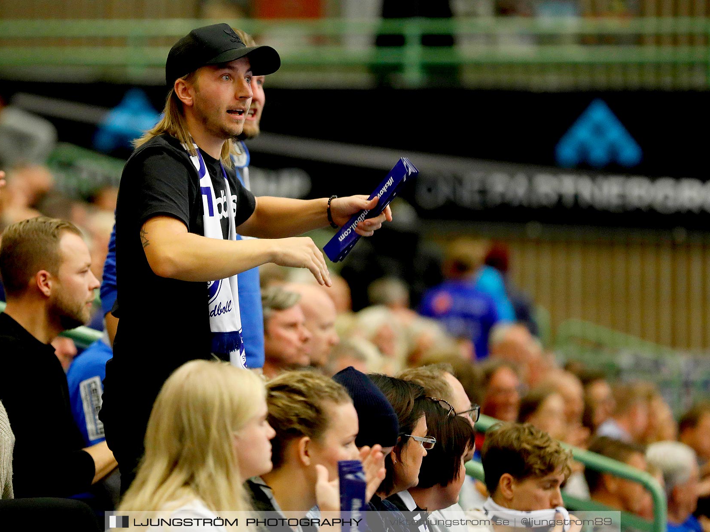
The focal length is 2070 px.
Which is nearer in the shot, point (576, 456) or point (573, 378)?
point (576, 456)

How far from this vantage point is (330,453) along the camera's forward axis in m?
5.04

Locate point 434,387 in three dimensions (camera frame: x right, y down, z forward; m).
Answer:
(0.26, 0.40, 6.89)

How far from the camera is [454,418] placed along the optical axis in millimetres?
6452

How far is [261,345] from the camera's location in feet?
24.0

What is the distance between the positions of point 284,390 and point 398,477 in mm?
816

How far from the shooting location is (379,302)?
56.2ft

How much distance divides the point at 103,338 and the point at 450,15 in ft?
50.3

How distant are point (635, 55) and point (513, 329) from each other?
292 inches

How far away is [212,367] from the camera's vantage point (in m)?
4.63

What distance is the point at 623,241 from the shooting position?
76.7 ft

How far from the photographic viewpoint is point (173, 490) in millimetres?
4431

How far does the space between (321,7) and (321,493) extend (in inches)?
844

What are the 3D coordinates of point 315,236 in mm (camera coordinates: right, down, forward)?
(-421, -310, 21799)

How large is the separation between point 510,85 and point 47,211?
10013mm

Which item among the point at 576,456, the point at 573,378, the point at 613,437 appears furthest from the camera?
the point at 573,378

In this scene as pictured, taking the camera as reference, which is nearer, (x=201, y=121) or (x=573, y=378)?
(x=201, y=121)

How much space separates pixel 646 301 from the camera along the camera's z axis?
79.3 feet

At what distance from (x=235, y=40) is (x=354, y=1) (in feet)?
65.4

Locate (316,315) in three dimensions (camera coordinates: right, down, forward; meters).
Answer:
(-0.18, 0.23, 9.66)

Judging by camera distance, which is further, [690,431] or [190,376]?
[690,431]

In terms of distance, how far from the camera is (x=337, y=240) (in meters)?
5.98

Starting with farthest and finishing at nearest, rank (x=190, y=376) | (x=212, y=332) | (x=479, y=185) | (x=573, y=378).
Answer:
(x=479, y=185) > (x=573, y=378) > (x=212, y=332) > (x=190, y=376)
